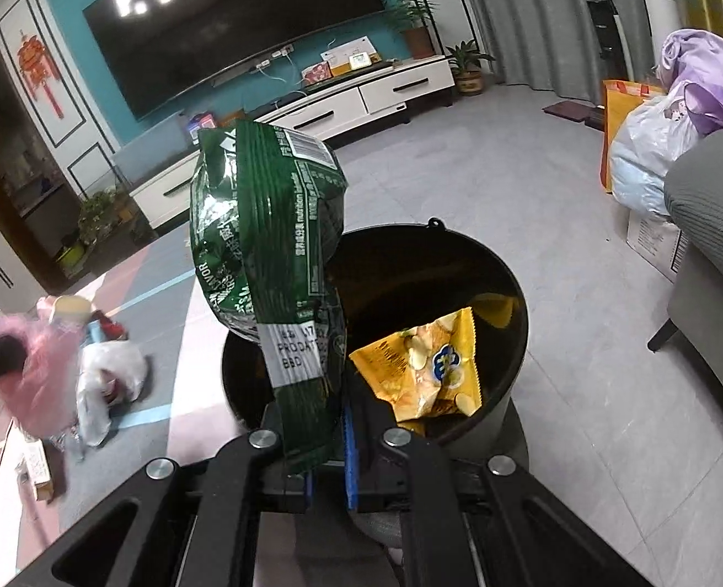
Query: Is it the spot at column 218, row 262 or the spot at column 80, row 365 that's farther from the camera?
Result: The spot at column 80, row 365
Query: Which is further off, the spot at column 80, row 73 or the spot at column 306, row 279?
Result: The spot at column 80, row 73
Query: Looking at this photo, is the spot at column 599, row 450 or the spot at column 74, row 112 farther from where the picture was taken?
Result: The spot at column 74, row 112
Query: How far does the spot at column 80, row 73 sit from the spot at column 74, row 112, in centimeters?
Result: 27.7 cm
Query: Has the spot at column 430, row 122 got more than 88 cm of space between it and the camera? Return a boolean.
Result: True
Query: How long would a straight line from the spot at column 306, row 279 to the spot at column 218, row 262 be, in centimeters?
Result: 2.5 cm
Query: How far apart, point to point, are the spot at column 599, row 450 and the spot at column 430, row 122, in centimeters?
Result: 180.7 cm
